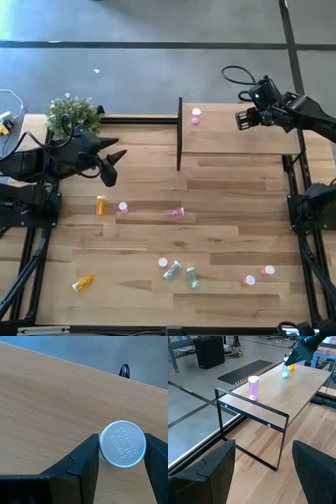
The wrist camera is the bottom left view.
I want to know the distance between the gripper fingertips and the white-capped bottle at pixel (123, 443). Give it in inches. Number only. 0.7
